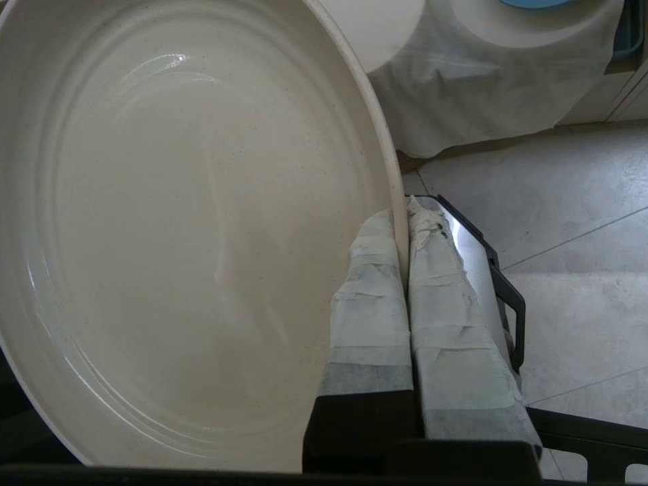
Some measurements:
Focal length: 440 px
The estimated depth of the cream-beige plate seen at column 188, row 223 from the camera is 18.4 centimetres.
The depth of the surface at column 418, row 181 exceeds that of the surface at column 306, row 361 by 93.9 centimetres.
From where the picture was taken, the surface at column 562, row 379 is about 98.2 centimetres away.
